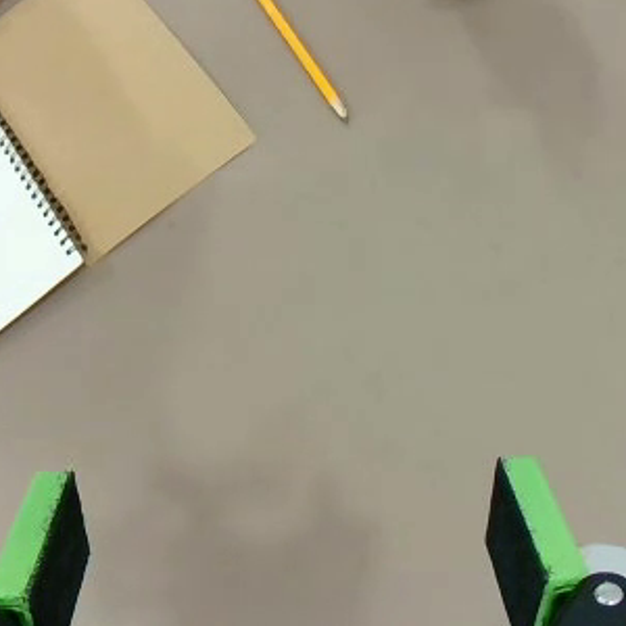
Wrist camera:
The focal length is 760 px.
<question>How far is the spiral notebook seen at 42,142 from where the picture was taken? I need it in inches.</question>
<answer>20.3 in.</answer>
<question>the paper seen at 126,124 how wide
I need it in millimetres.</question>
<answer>128 mm.</answer>
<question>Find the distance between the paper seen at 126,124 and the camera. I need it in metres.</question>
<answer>0.509 m.</answer>
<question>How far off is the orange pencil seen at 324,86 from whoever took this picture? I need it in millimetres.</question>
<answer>490 mm.</answer>
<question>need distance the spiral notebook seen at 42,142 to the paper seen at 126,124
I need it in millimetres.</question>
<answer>62 mm.</answer>
